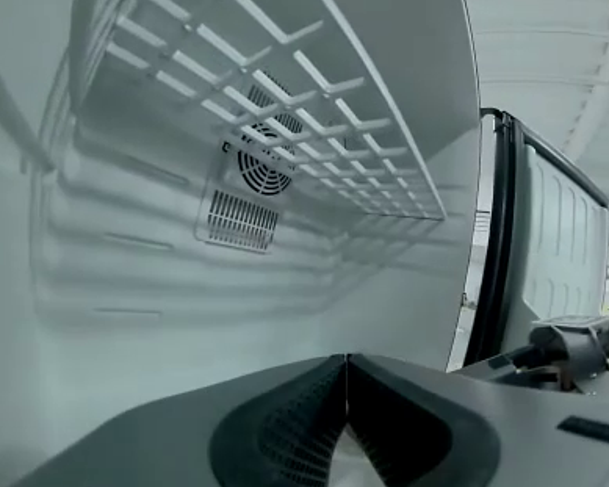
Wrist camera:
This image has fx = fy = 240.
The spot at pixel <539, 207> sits 10.0 in from the camera.
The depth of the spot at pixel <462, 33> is 6.0 in.
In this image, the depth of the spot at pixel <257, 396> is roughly 2.9 in.
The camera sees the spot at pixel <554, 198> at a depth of 10.2 in.
